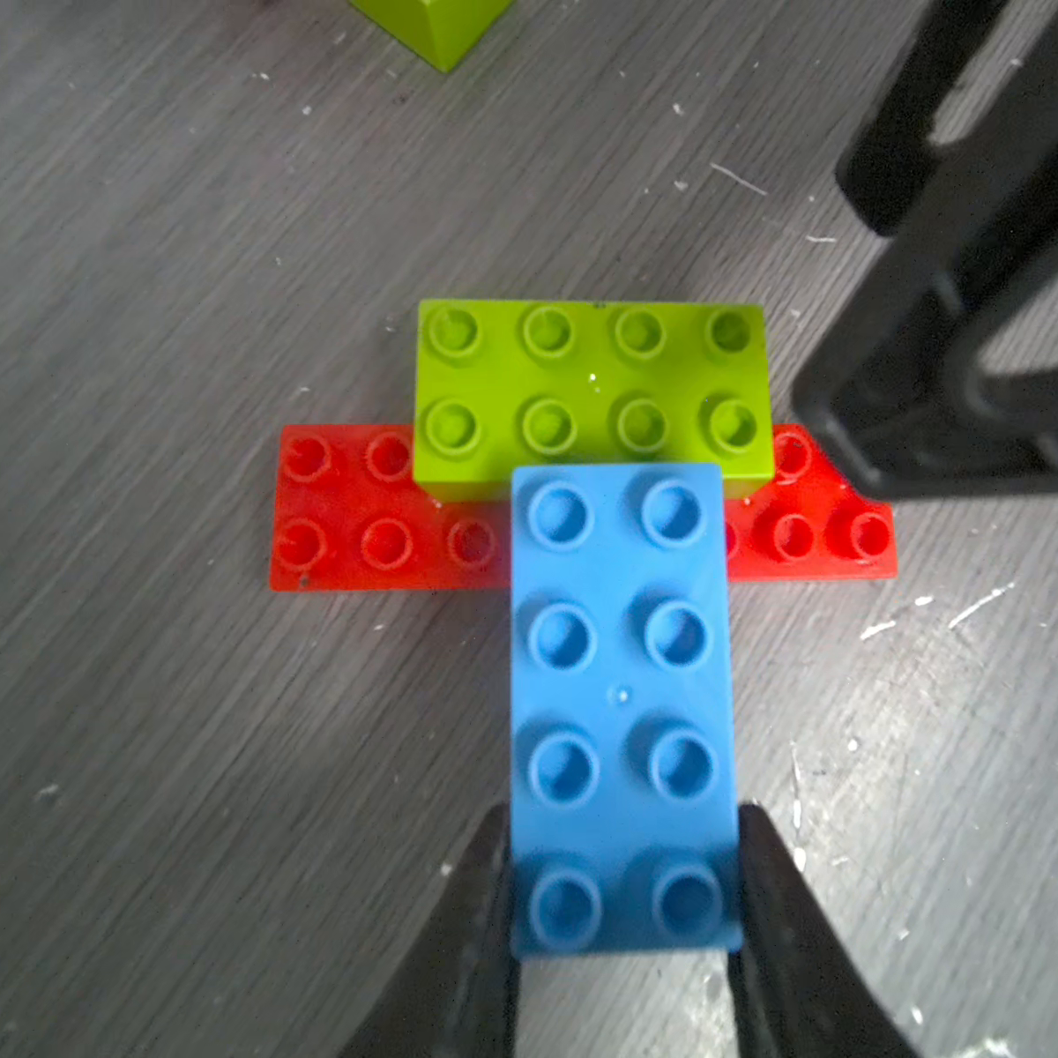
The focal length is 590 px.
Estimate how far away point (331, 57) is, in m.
0.16
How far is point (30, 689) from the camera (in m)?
0.12
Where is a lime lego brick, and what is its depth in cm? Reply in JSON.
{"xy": [544, 380], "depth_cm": 10.3}
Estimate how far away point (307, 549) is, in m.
0.12
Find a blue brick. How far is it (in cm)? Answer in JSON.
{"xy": [621, 582], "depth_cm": 8.5}
